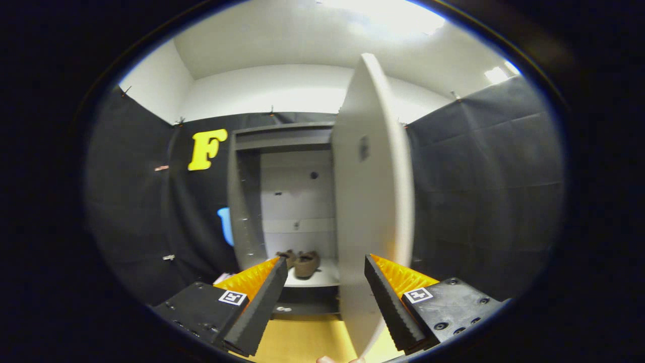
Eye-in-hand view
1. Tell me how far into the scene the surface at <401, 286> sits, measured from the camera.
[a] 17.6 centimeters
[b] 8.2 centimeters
[b] 8.2 centimeters
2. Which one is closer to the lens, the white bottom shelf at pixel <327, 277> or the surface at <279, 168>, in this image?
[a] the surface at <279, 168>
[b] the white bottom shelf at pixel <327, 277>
[b] the white bottom shelf at pixel <327, 277>
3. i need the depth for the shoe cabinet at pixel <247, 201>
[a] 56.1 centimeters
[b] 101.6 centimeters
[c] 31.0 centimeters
[a] 56.1 centimeters
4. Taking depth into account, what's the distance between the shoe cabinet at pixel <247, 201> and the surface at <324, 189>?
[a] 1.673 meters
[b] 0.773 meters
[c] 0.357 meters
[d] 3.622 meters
[c] 0.357 meters
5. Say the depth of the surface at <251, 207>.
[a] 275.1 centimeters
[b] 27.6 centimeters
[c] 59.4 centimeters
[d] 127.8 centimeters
[c] 59.4 centimeters
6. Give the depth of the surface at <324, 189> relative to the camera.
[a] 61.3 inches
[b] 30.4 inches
[b] 30.4 inches
